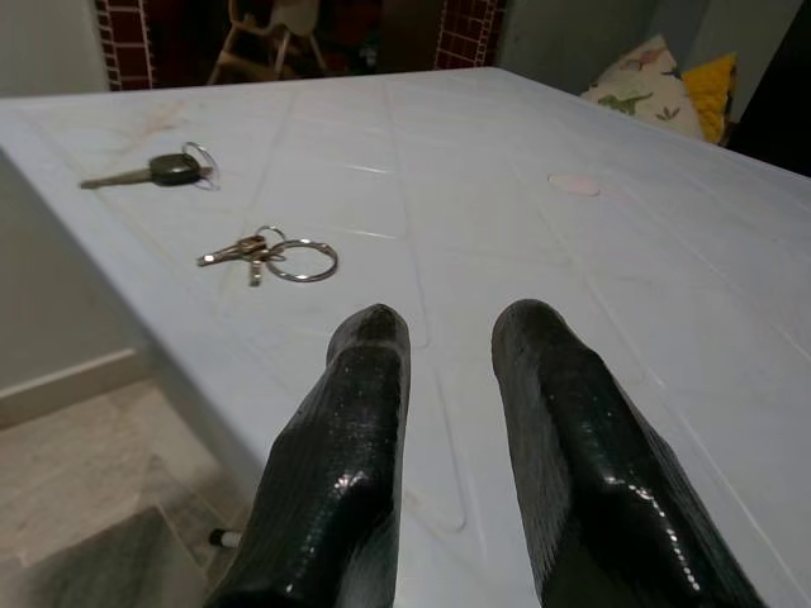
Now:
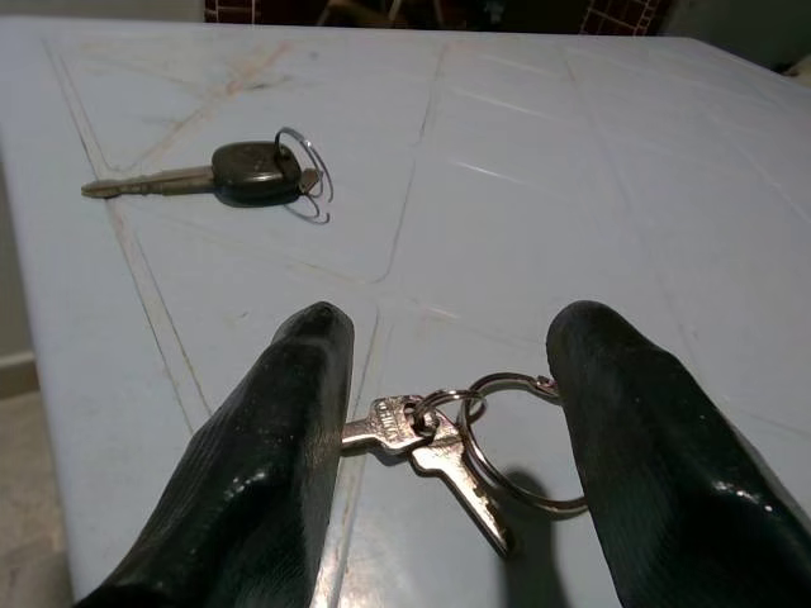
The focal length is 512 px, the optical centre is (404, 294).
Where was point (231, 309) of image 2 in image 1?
[171, 225]
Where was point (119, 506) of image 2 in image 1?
[137, 281]
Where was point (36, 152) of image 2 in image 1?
[44, 171]
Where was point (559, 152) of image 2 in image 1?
[366, 147]
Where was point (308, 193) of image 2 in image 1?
[205, 177]
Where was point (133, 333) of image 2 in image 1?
[126, 235]
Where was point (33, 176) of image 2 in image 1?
[48, 182]
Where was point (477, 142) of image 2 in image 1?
[311, 146]
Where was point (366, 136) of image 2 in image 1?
[240, 148]
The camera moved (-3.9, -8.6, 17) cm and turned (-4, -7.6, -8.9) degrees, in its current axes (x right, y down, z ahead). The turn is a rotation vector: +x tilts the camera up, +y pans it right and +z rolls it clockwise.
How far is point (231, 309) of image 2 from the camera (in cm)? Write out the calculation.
Same point in image 1: (171, 225)
Lens distortion: small
Corrected for the turn = (171, 225) rotated by (4, 7.6, 8.9) degrees = (261, 163)
Disparity in y = 163 − 309 = -146 px
Pixels from centre = 163 − 294 = -131 px
Depth = (focal length × move down − pixels from centre × move ahead) / disparity = (512 × (-8.6) − (-131) × 17) / (-146) = (-4403.2 − (-2227)) / (-146) = -2176.2 / (-146) = 14.9 cm
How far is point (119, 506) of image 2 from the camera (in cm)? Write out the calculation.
Same point in image 1: (137, 281)
Lens distortion: small
Corrected for the turn = (137, 281) rotated by (4, 7.6, 8.9) degrees = (224, 213)
Disparity in y = 213 − 506 = -293 px
Pixels from centre = 213 − 294 = -81 px
Depth = (focal length × move down − pixels from centre × move ahead) / disparity = (512 × (-8.6) − (-81) × 17) / (-293) = (-4403.2 − (-1377)) / (-293) = -3026.2 / (-293) = 10.3 cm
